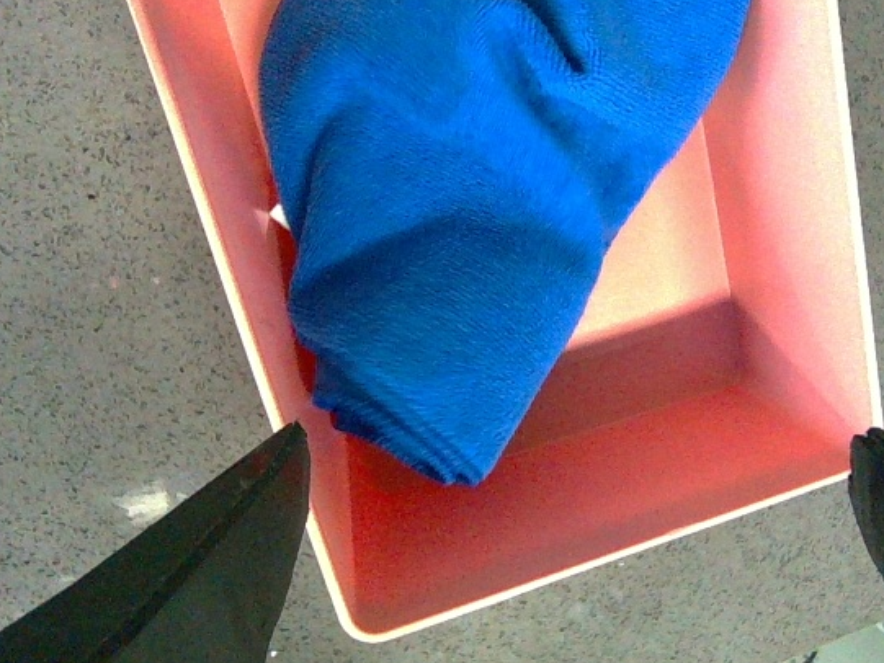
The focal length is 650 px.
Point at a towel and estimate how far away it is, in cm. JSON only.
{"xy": [484, 178], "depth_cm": 24.5}
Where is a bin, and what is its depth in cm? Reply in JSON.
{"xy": [793, 392], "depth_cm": 32.1}
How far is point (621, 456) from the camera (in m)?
0.33
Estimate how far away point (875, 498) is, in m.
0.09
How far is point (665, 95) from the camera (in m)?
0.26
